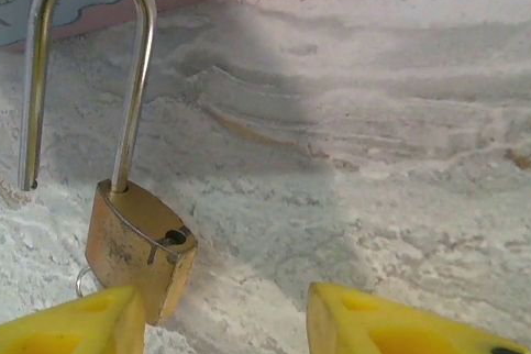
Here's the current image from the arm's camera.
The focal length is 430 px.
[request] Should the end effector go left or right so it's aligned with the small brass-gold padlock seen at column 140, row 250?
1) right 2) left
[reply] 2
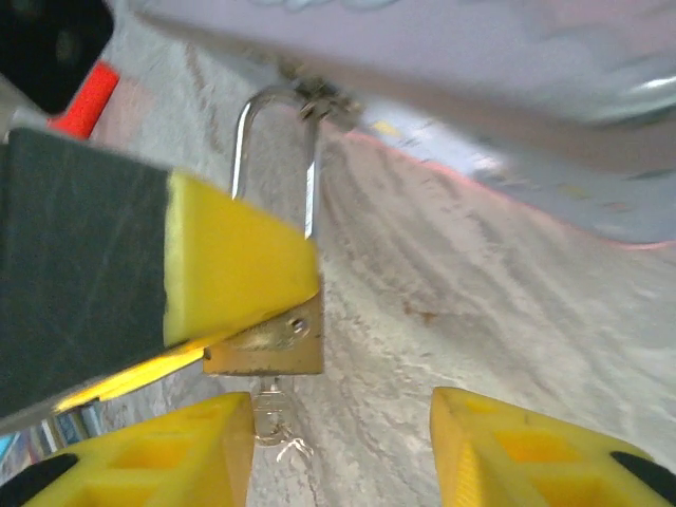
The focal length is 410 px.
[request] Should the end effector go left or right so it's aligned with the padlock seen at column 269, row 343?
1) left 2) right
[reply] 1
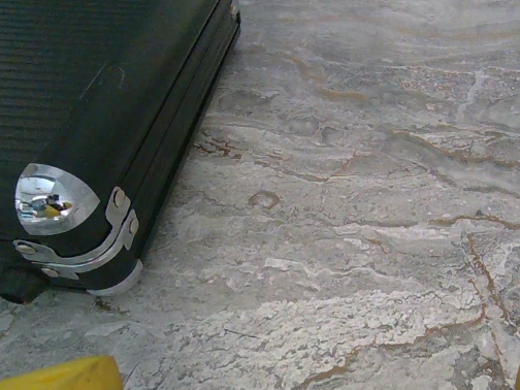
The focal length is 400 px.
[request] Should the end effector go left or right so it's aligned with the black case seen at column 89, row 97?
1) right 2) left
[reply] 2
